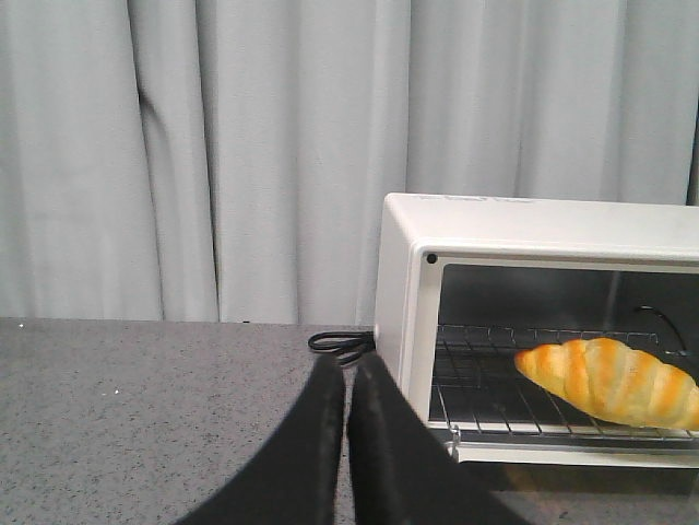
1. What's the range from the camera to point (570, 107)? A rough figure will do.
0.68 m
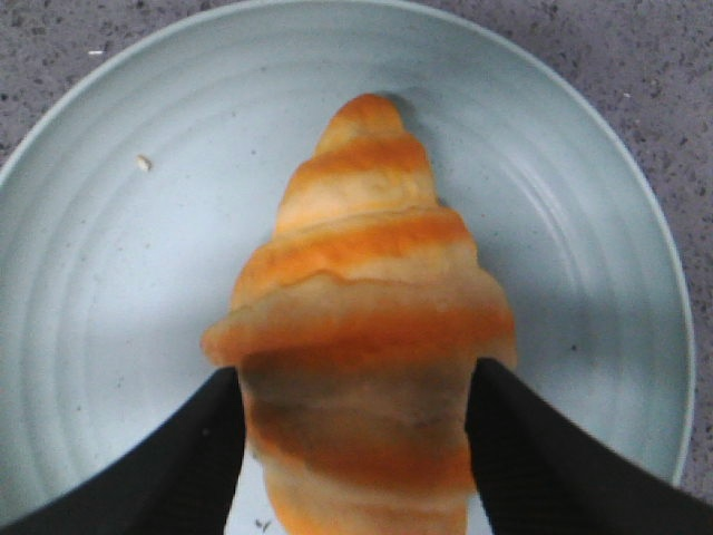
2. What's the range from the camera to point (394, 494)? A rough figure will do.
0.13 m
